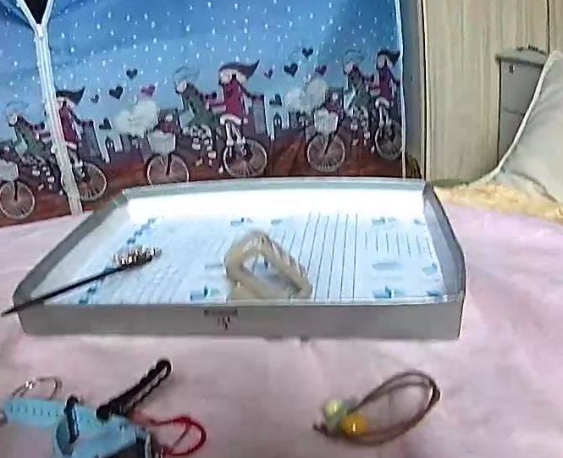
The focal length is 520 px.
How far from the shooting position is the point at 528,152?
2.571 feet

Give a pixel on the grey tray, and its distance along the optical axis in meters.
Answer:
(246, 322), 0.352 meters

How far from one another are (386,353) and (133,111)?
912 millimetres

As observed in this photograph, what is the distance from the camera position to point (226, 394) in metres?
0.309

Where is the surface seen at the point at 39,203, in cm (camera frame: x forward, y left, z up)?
(113.7, 56.2, 8.1)

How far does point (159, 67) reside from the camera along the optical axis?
1056 millimetres

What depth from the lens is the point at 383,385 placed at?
297mm

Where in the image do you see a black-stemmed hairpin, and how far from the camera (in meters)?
[86, 285], 0.457 meters

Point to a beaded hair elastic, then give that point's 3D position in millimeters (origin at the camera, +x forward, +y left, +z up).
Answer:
(382, 411), at (280, -59, -101)

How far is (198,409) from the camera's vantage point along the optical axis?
0.980 ft

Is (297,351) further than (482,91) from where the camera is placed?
No

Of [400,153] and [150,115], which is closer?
[150,115]

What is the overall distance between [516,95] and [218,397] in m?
1.144

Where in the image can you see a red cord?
(181, 431)

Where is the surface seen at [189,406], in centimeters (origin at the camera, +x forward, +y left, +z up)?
(30.1, 5.7, -10.8)

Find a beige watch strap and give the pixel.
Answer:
[267, 268]

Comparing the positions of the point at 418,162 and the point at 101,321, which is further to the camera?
the point at 418,162

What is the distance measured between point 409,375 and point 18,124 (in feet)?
3.491

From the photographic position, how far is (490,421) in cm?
25.0

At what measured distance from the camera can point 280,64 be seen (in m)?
1.094

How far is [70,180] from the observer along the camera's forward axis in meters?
1.126

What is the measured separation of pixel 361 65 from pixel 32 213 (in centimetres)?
83.5
